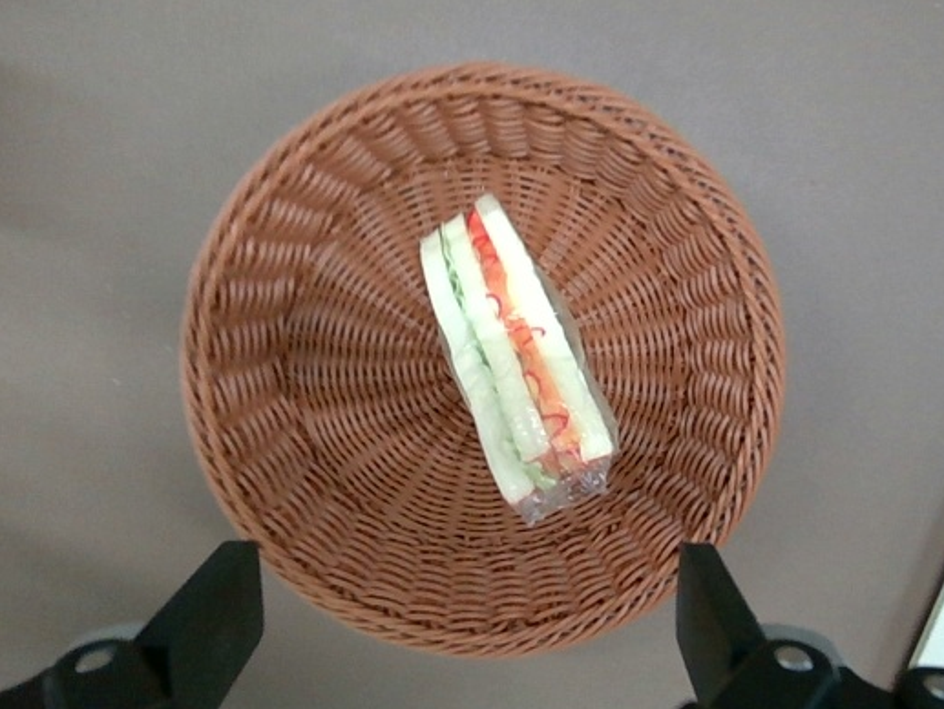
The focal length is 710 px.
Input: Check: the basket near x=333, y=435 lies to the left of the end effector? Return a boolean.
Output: true
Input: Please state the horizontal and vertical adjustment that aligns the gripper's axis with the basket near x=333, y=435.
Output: 0.093 m to the left and 0.044 m down
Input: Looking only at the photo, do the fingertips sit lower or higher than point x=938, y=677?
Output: higher
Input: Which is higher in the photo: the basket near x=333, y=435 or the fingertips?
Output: the basket near x=333, y=435
